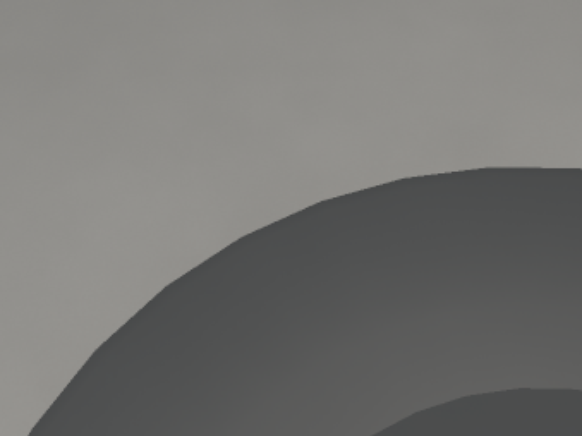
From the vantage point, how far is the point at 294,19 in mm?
283

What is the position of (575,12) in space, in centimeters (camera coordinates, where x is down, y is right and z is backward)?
(-6.4, 8.9, -28.4)

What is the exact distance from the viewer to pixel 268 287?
20.7cm

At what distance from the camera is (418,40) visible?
10.92 inches

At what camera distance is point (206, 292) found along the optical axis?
8.01 inches

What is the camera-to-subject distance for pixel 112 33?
28.0cm

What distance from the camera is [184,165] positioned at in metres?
0.25

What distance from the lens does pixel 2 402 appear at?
0.21 metres

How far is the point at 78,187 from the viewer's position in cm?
24.4

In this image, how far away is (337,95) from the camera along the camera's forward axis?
26.4 cm

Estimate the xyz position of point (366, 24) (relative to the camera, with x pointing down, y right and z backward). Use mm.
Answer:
(-60, 23, -281)
